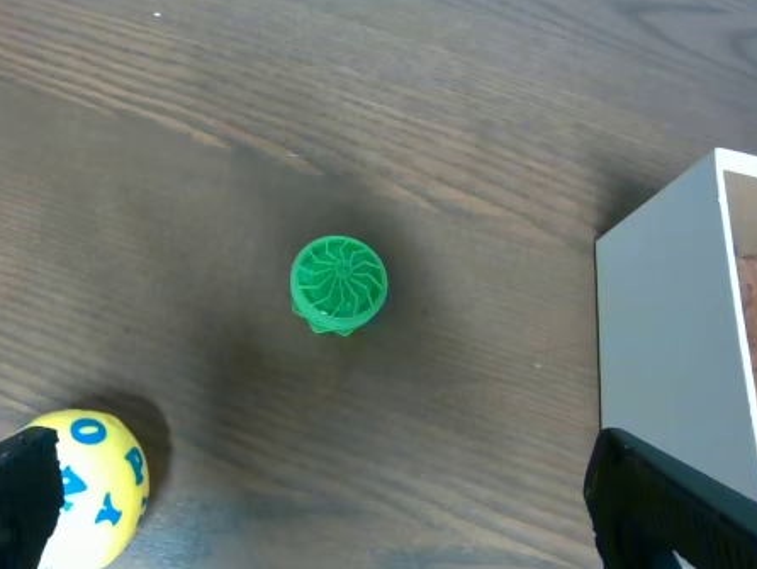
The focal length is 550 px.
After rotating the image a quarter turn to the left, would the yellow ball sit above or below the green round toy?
below
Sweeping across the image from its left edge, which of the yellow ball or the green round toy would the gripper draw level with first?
the yellow ball
